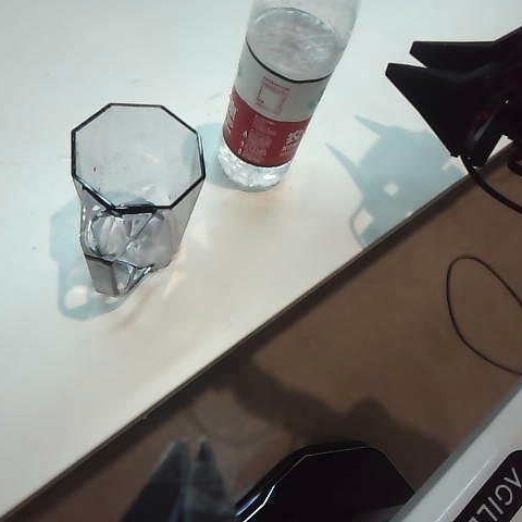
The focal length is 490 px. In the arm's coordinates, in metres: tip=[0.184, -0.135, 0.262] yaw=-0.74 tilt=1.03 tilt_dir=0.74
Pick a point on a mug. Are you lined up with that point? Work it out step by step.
Mug: at (135, 196)
Going straight down, the gripper lands at: (161, 518)
Gap right in the picture ≈ -0.044 m
Gap up in the picture ≈ 0.229 m
Picture right, in the arm's axes = (cos(yaw), sin(yaw)) = (cos(-0.74), sin(-0.74)) = (0.738, -0.674)
Picture up, in the arm's axes = (-sin(yaw), cos(yaw)) = (0.674, 0.738)
Move = gap right × picture right + gap up × picture up = -0.044 × (0.738, -0.674) + 0.229 × (0.674, 0.738) = (0.122, 0.199) m
Goal = tip + move = (0.184, -0.135) + (0.122, 0.199) = (0.306, 0.064) m
Distance to move = √(0.122² + 0.199²) = 0.233 m
Lined up (within 0.02 m)? 0.233 ≥ 0.02, so no
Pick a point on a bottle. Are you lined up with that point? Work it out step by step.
Bottle: at (277, 97)
Going straight down, the gripper lands at: (161, 518)
Gap right in the picture ≈ 0.050 m
Gap up in the picture ≈ 0.248 m
Picture right, in the arm's axes = (cos(yaw), sin(yaw)) = (cos(-0.74), sin(-0.74)) = (0.738, -0.674)
Picture up, in the arm's axes = (-sin(yaw), cos(yaw)) = (0.674, 0.738)
Move = gap right × picture right + gap up × picture up = 0.050 × (0.738, -0.674) + 0.248 × (0.674, 0.738) = (0.204, 0.149) m
Goal = tip + move = (0.184, -0.135) + (0.204, 0.149) = (0.388, 0.014) m
Distance to move = √(0.204² + 0.149²) = 0.253 m
Lined up (within 0.02 m)? 0.253 ≥ 0.02, so no
